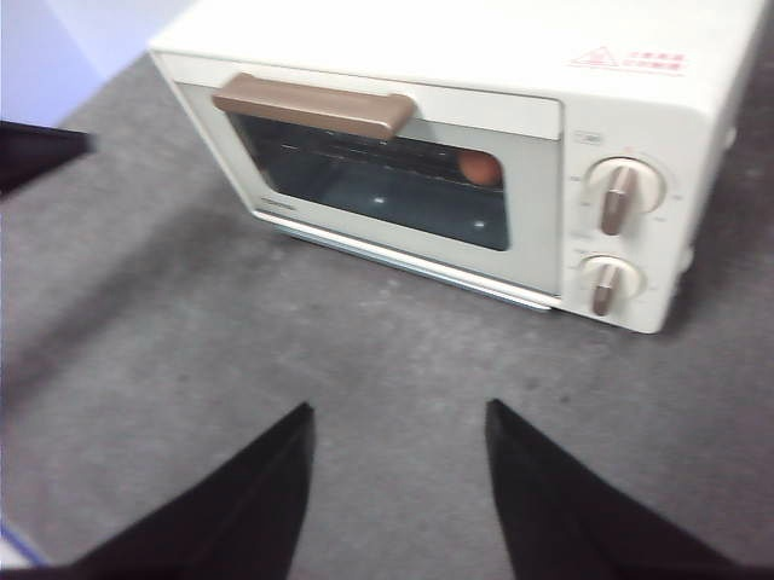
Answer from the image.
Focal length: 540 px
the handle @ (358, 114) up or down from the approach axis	up
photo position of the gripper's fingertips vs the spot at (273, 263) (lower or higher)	lower
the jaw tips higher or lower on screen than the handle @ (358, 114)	lower
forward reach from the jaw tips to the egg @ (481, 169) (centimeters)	23.0
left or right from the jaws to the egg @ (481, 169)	right
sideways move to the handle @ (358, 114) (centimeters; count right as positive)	-2.1
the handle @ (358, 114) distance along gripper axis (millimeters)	201
